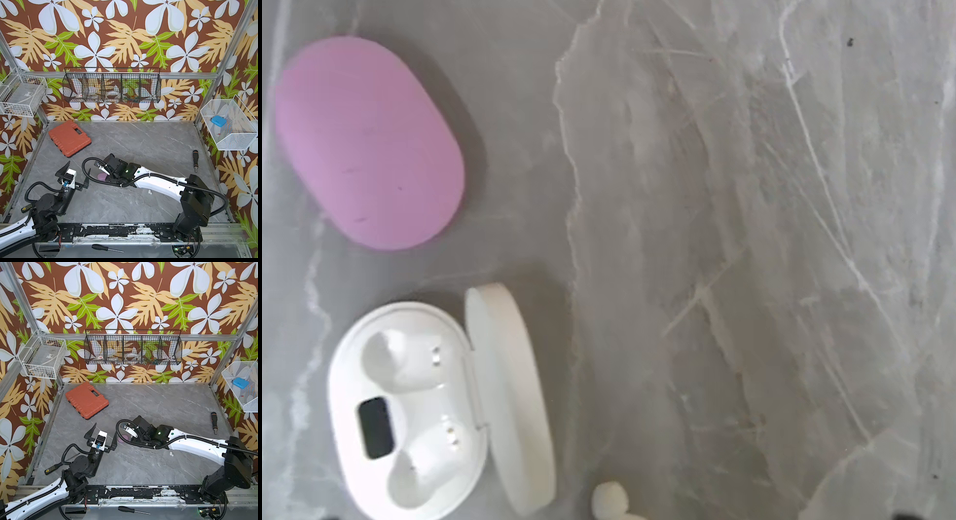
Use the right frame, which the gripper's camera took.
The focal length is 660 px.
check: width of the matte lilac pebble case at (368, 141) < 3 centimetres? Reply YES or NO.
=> NO
